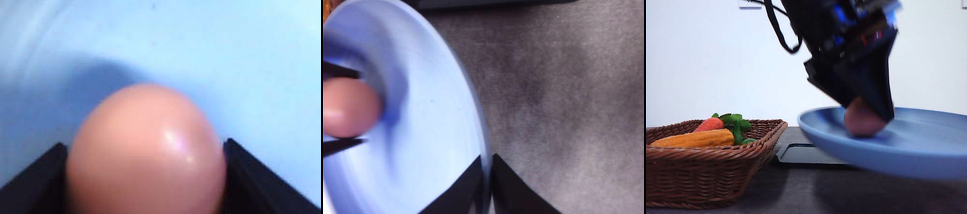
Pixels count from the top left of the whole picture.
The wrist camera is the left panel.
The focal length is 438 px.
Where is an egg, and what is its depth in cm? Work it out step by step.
Location: (147, 189)
Edges: (66, 182), (225, 182)
Size in the image = 225 - 66 = 159 px
Physical size ≈ 3.9 cm
Depth = focal length · physical size / size in the image = 438 · 3.9 / 159 = 10.7 cm
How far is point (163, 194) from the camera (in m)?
0.101
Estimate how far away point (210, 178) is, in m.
0.106
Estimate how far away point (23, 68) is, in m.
0.157
